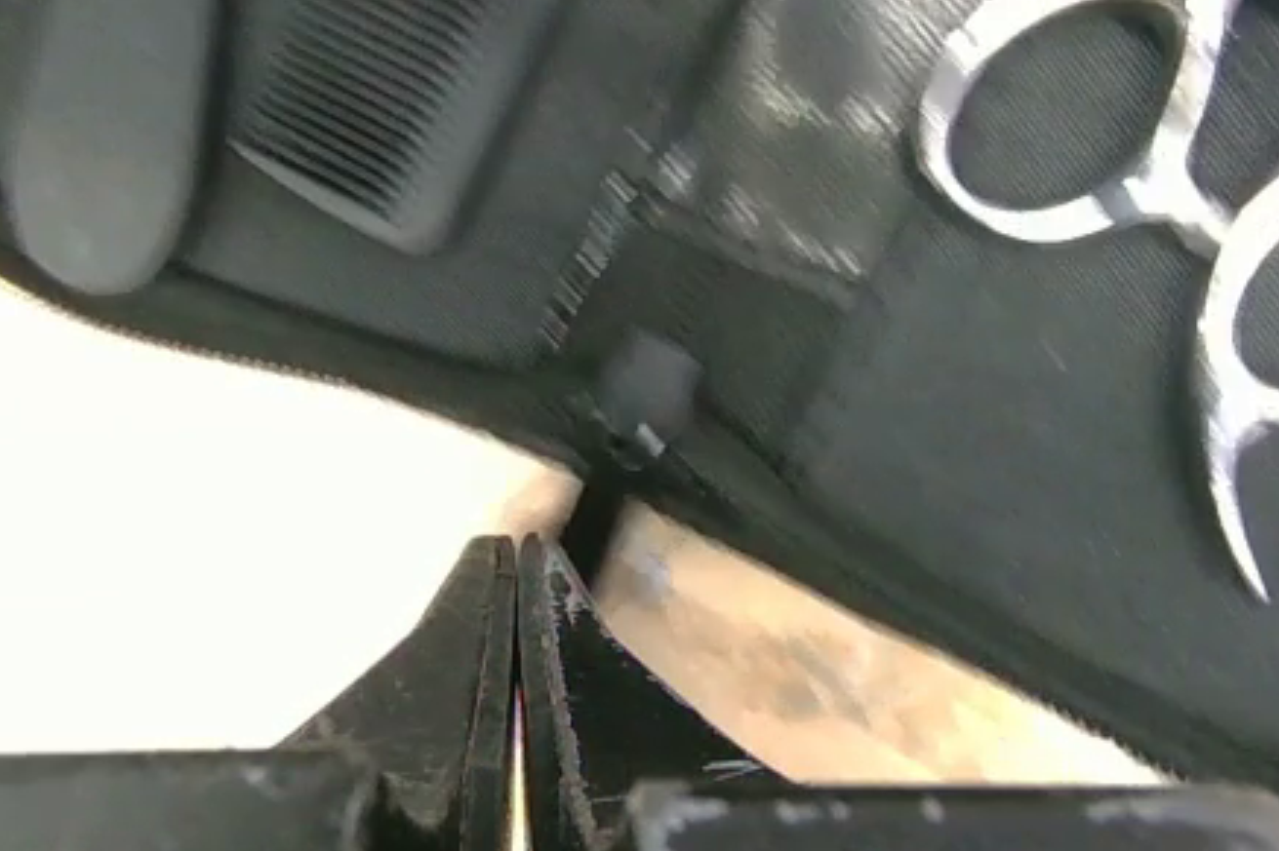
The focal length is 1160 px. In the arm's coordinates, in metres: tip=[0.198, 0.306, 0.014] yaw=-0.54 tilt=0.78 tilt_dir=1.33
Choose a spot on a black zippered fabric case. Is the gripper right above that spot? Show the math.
Black zippered fabric case: at (537, 147)
Where the gripper would land: (519, 565)
Offset right in the picture ≈ 0.006 m
Offset up in the picture ≈ 0.051 m
Picture right, in the arm's axes = (cos(yaw), sin(yaw)) = (cos(-0.54), sin(-0.54)) = (0.858, -0.514)
Picture up, in the arm's axes = (-sin(yaw), cos(yaw)) = (0.514, 0.858)
Move = offset right · picture right + offset up · picture up = 0.006 · (0.858, -0.514) + 0.051 · (0.514, 0.858) = (0.031, 0.041) m
Target = tip + move = (0.198, 0.306) + (0.031, 0.041) = (0.229, 0.347) m
Length of the move = √(0.031² + 0.041²) = 0.051 m
Lined up (within 0.02 m)? 0.051 ≥ 0.02, so no
